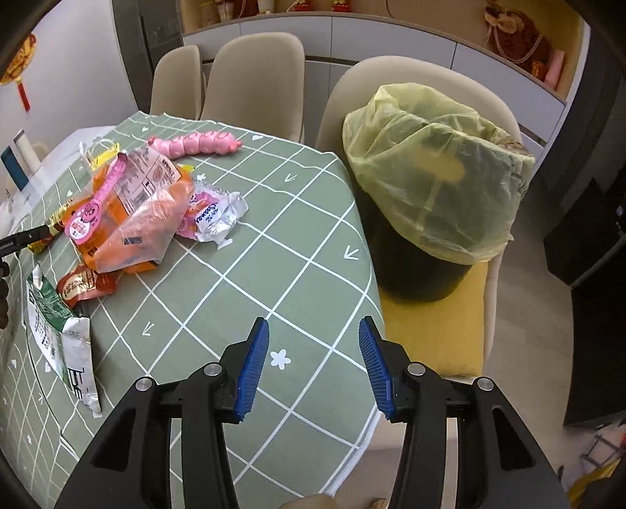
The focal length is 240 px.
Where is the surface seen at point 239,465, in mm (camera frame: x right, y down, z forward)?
(-48, 130, 109)

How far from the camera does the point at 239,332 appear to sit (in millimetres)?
158

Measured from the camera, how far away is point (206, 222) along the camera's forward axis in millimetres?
196

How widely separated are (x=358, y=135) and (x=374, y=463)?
0.751 m

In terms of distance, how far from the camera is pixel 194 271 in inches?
7.14

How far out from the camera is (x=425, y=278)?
12.56 inches

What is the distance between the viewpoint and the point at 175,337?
152mm

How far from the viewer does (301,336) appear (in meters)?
0.158

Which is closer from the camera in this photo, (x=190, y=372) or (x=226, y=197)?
(x=190, y=372)

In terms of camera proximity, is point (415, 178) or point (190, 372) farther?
point (415, 178)

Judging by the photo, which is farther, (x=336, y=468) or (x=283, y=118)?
(x=283, y=118)

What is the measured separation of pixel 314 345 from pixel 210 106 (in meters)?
0.999

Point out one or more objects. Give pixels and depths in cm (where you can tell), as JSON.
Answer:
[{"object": "green-and-white carton", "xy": [59, 333]}, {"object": "chair", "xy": [430, 333], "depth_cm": 36.6}, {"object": "yellow bag", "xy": [430, 176], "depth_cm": 19.9}]

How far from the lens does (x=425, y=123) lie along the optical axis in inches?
6.98

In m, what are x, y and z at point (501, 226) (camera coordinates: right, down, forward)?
(0.216, -0.042, 0.214)

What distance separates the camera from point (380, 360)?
84 mm

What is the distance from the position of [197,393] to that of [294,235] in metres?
0.155

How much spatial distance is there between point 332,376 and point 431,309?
0.951 ft
